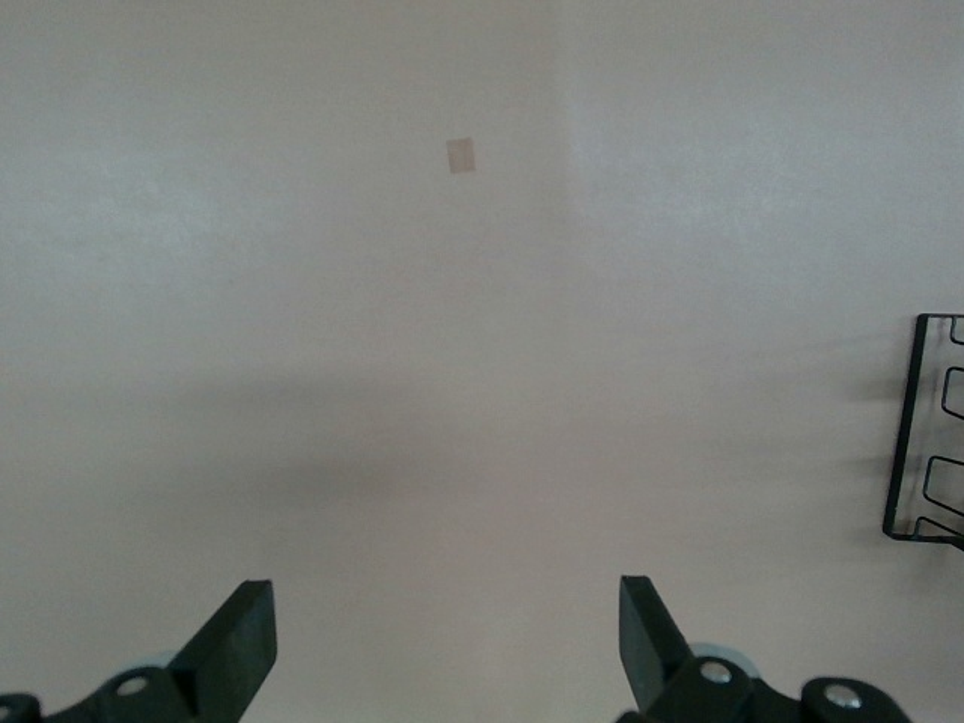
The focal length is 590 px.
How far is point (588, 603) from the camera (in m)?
0.609
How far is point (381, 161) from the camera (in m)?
0.544
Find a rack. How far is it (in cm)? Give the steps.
Position in the image: (925, 431)
Endpoints: (923, 315), (923, 541)
Size in pixels = 541 - 315 = 226 px
True size ~ 22.9 cm
Depth = focal length * true size / size in pixels = 590 * 22.9 / 226 = 59.8 cm
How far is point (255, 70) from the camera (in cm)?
53.4
